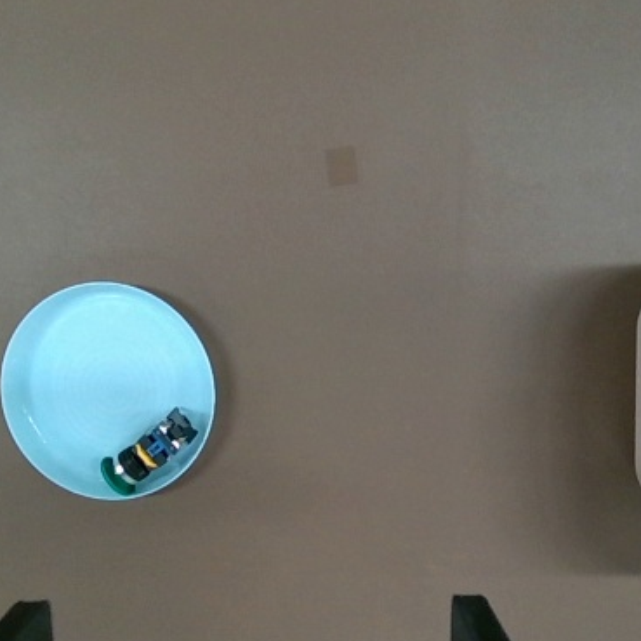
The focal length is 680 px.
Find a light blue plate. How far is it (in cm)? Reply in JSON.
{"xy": [103, 360], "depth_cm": 57.7}
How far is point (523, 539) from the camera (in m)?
0.557
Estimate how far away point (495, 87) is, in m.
0.517
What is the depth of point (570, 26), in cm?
50.6
